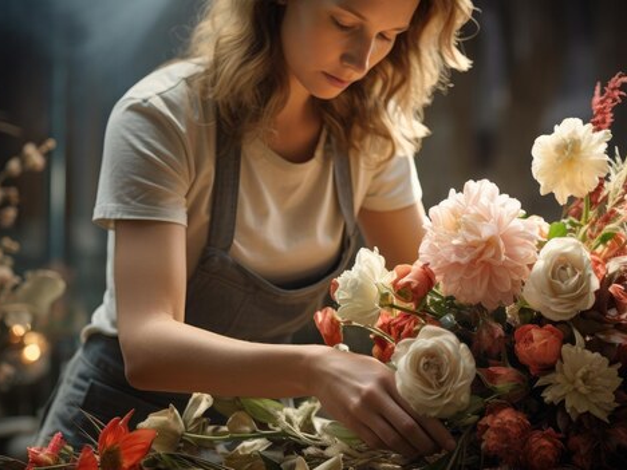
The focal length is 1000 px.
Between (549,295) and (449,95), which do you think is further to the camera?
(449,95)

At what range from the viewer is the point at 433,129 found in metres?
2.72

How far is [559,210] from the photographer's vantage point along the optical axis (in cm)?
242

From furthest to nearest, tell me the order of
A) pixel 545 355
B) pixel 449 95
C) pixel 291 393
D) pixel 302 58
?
pixel 449 95 → pixel 302 58 → pixel 291 393 → pixel 545 355

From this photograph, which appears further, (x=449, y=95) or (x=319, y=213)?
(x=449, y=95)

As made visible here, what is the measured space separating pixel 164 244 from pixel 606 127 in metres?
0.56

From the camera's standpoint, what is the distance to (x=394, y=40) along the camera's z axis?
1.51 m

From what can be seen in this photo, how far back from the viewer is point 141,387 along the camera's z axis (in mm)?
1203

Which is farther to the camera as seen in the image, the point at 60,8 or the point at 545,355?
the point at 60,8

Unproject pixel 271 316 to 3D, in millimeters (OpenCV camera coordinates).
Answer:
(-65, 125, 1539)

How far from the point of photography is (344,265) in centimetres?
160

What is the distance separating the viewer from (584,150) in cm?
101

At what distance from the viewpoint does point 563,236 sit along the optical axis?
3.29 ft

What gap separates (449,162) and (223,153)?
4.55 feet

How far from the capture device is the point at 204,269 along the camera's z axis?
1459 mm

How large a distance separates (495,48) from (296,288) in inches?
53.9

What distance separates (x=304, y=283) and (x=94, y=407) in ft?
1.22

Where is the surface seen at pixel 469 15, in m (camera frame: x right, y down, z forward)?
(0.23, -0.33, 1.50)

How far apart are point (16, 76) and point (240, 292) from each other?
7.77 feet

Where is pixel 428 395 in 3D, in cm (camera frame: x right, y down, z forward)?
(10, 14, 90)

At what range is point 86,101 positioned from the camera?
3462 mm

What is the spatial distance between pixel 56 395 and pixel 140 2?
192cm

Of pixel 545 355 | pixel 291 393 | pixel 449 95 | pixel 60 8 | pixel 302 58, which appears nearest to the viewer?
pixel 545 355
